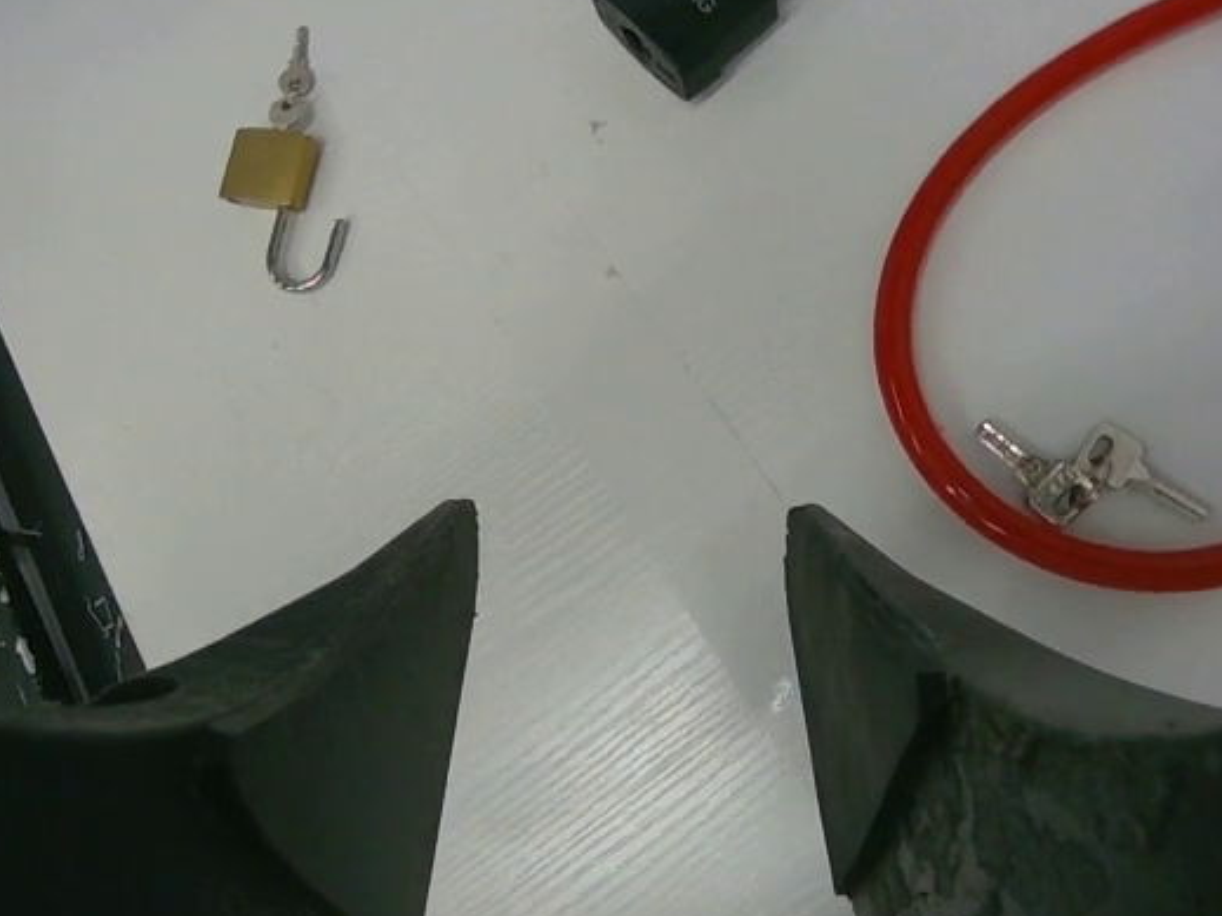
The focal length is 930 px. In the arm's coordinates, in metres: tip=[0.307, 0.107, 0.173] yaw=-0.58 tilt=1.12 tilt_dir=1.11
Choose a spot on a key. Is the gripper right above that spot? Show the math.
Key: at (1110, 455)
Where the gripper would land: (756, 583)
Gap right in the image ≈ 0.112 m
Gap up in the image ≈ 0.037 m
Image right, in the arm's axes = (cos(yaw), sin(yaw)) = (cos(-0.58), sin(-0.58)) = (0.836, -0.548)
Image up, in the arm's axes = (-sin(yaw), cos(yaw)) = (0.548, 0.836)
Move = gap right · image right + gap up · image up = 0.112 · (0.836, -0.548) + 0.037 · (0.548, 0.836) = (0.114, -0.030) m
Target = tip + move = (0.307, 0.107) + (0.114, -0.030) = (0.421, 0.077) m
Length of the move = √(0.114² + (-0.030)²) = 0.118 m
Lined up (within 0.02 m)? 0.118 ≥ 0.02, so no
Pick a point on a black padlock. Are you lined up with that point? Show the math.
Black padlock: at (691, 1)
Where the gripper would land: (756, 583)
Gap right in the image ≈ -0.013 m
Gap up in the image ≈ 0.203 m
Image right, in the arm's axes = (cos(yaw), sin(yaw)) = (cos(-0.58), sin(-0.58)) = (0.836, -0.548)
Image up, in the arm's axes = (-sin(yaw), cos(yaw)) = (0.548, 0.836)
Move = gap right · image right + gap up · image up = -0.013 · (0.836, -0.548) + 0.203 · (0.548, 0.836) = (0.100, 0.177) m
Target = tip + move = (0.307, 0.107) + (0.100, 0.177) = (0.407, 0.284) m
Length of the move = √(0.100² + 0.177²) = 0.203 m
Lined up (within 0.02 m)? 0.203 ≥ 0.02, so no
